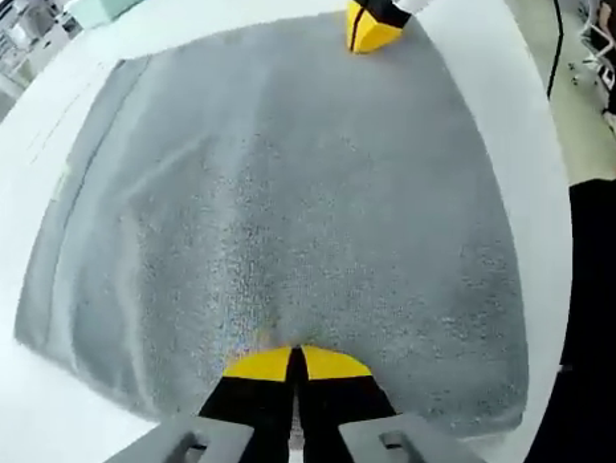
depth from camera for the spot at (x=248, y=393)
About 3.0 in
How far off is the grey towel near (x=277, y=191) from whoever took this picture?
About 5.8 in
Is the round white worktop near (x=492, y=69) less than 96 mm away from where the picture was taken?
Nope
